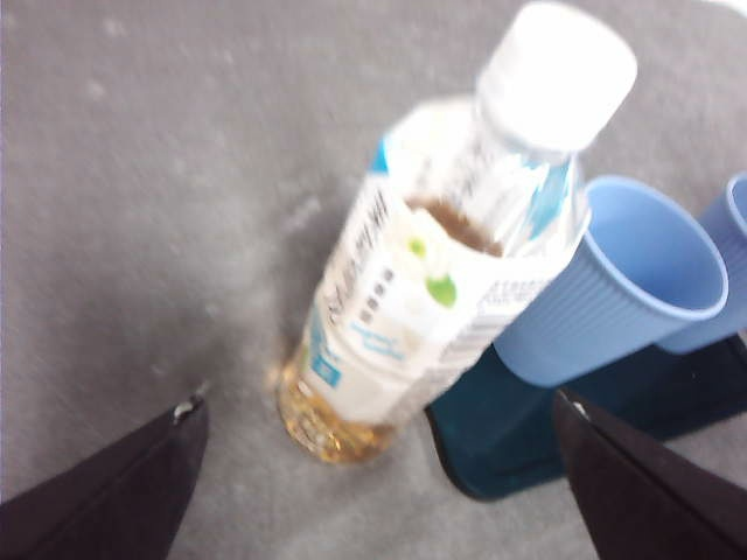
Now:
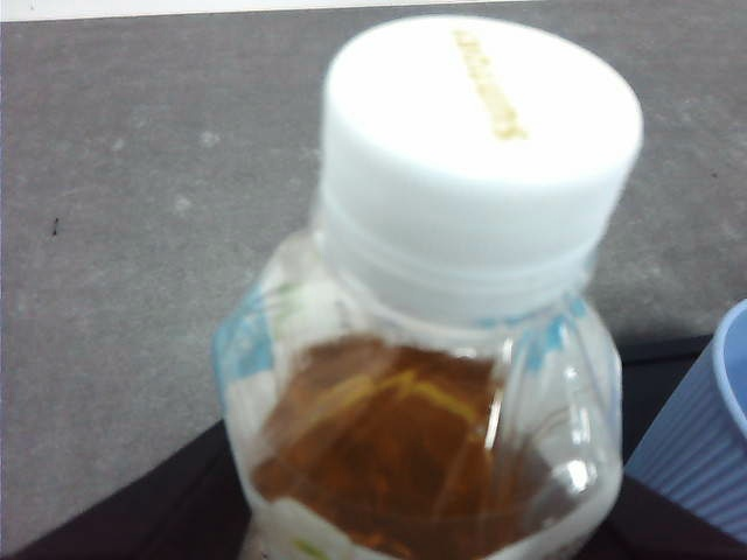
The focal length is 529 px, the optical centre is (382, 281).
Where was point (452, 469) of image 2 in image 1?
moved
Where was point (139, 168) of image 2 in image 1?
[38, 47]
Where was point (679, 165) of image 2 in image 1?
hidden
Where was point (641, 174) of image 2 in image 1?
hidden
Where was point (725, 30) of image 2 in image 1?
out of view
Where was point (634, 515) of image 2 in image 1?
on the gripper
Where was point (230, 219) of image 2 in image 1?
[148, 108]
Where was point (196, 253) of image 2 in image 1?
[119, 137]
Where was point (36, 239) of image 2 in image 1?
out of view
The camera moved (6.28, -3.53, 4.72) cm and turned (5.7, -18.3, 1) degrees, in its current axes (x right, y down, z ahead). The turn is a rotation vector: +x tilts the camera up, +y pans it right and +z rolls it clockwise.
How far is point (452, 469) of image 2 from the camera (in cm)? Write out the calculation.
Same point in image 1: it moved, so can't triangulate
Depth by eye ≈ 14.8 cm
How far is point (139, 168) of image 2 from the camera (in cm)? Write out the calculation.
Same point in image 1: (38, 47)
Lens distortion: small
With the camera's turn undone = (38, 47) rotated by (-5.7, 18.3, -1) degrees = (247, 137)
Disparity in x = 247 − 139 = 108 px
Pixels from centre = 247 − 382 = -135 px
Depth = (focal length × move right − pixels from centre × move ahead) ÷ disparity = (529 × 6.28 − (-135) × 4.72) ÷ 108 = (3322.12 − (-637.2)) ÷ 108 = 3959.32 ÷ 108 = 36.7 cm
